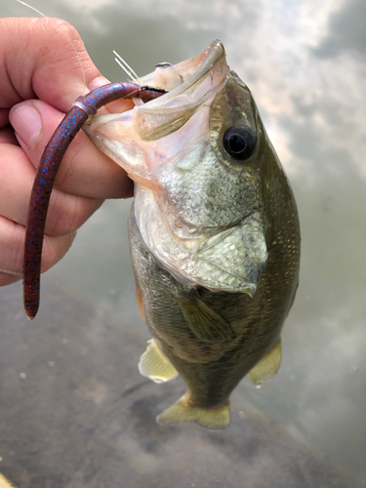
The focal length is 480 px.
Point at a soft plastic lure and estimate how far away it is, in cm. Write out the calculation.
Location: (51, 171)
Endpoints: (25, 311), (105, 85)
Size in the image = √((105 - 25)² + (311 - 85)²) = 240 px
Physical size ≈ 8.2 cm
Depth = focal length · physical size / size in the image = 480 · 8.2 / 240 = 16.4 cm
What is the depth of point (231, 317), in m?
0.23
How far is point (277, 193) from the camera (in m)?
0.21
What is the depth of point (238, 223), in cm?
19.3
